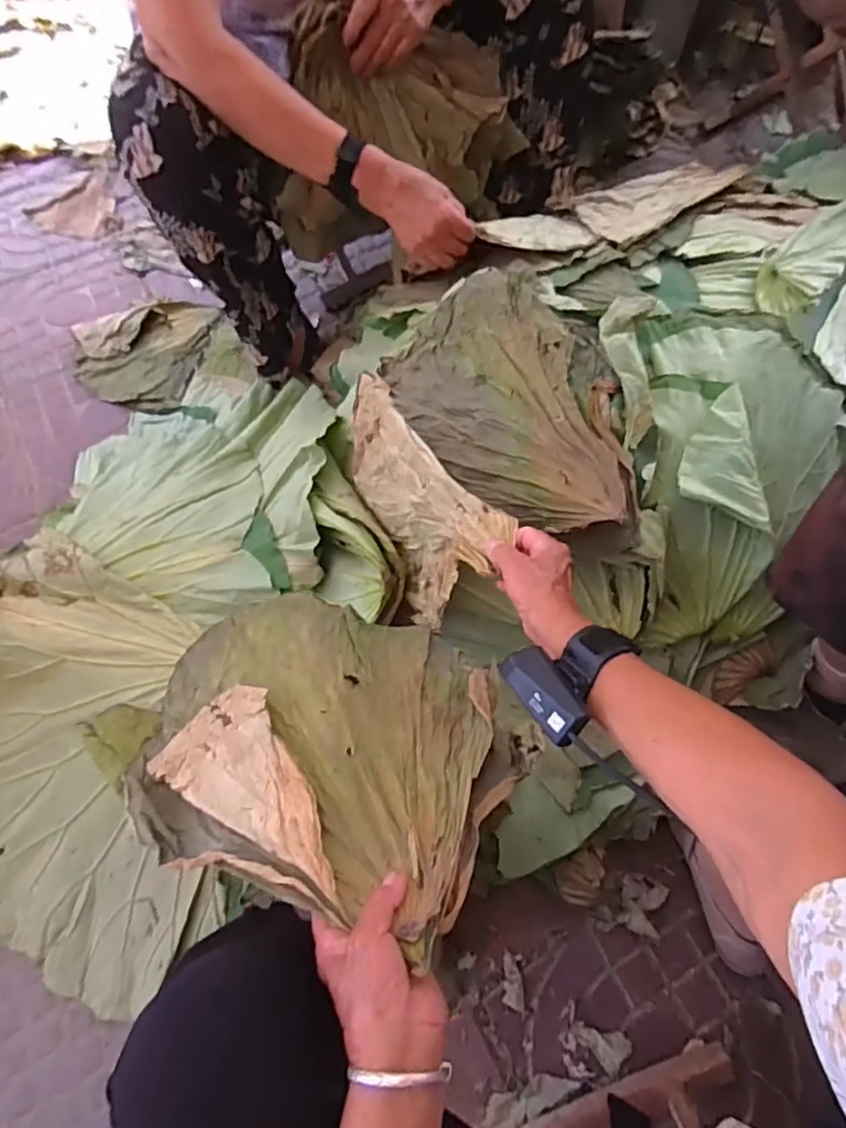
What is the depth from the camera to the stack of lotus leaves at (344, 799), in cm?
53.6
